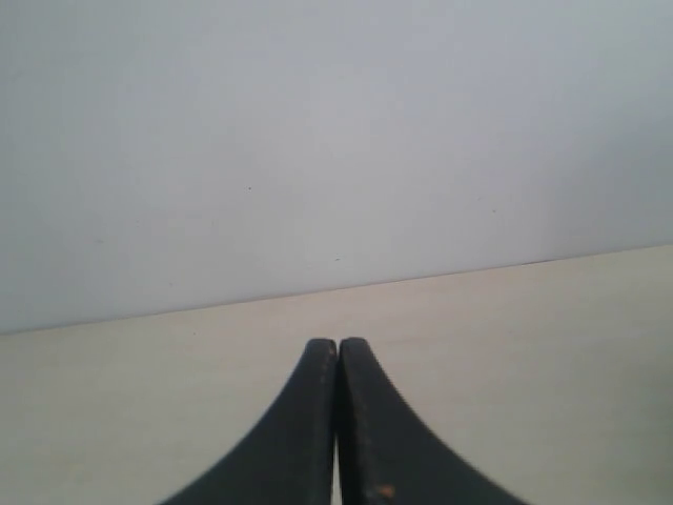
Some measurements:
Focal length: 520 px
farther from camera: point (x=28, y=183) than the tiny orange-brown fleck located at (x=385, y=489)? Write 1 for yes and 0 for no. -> 1
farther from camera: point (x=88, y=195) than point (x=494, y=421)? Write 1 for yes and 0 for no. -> 1
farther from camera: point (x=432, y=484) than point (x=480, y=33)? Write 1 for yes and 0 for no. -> 0
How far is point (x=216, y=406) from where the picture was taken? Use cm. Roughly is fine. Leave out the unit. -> 54
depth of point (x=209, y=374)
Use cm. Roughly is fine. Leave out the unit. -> 59
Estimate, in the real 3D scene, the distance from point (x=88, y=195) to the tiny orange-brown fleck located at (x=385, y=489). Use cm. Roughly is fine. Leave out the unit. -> 69
